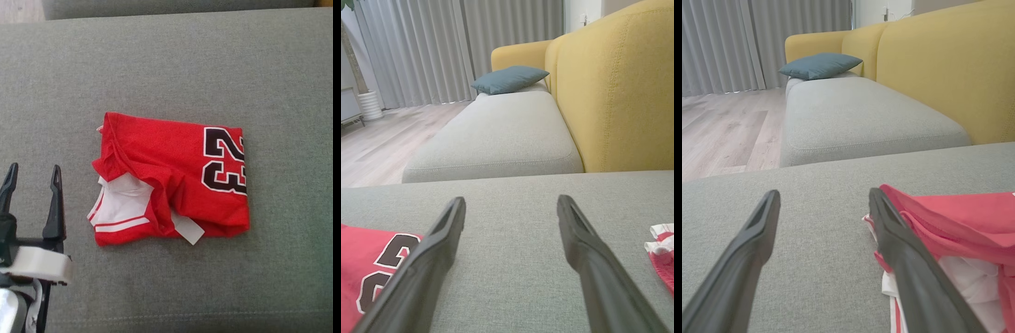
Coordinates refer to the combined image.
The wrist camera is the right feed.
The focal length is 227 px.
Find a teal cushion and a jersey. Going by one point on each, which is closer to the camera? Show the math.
Teal cushion: pixel (819, 65), depth ≈ 159.0 cm
Jersey: pixel (990, 222), depth ≈ 19.8 cm
Comparison: 19.8 < 159.0
Closer to the camera: jersey
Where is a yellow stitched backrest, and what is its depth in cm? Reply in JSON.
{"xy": [990, 69], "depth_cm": 60.7}
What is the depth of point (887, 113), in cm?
72.4
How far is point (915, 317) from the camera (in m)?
0.062
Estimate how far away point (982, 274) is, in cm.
19.3
